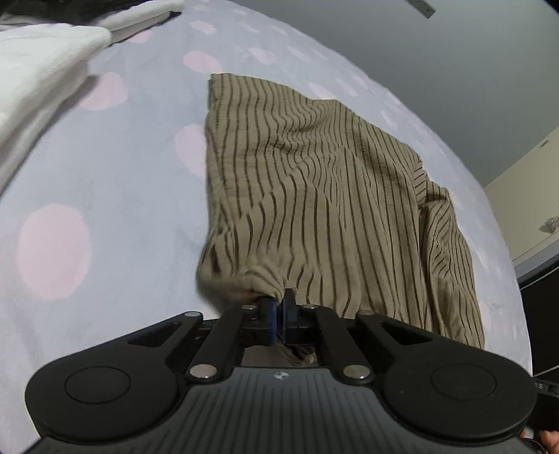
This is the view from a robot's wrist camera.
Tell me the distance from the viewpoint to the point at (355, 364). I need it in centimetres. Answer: 6.2 centimetres.
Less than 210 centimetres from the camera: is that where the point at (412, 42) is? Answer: Yes.
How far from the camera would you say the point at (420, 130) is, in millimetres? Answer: 791 millimetres.
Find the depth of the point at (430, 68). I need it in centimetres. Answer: 125.9 centimetres.
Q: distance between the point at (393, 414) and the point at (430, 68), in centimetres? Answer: 192.2 centimetres.
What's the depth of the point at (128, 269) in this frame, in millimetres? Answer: 162 millimetres.
